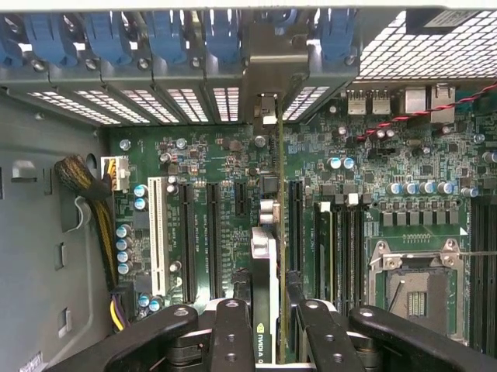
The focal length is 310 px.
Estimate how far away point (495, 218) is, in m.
0.24
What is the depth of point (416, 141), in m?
0.23
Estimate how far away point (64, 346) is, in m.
0.17
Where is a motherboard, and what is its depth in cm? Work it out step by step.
Position in the image: (385, 203)
Endpoints: (114, 205), (484, 227)
Apparent size = sqrt((484 - 114)^2 + (227 - 205)^2) = 371 px
Physical size: about 28.5 cm
Depth = focal length * physical size / apparent size = 310 * 28.5 / 371 = 23.8 cm
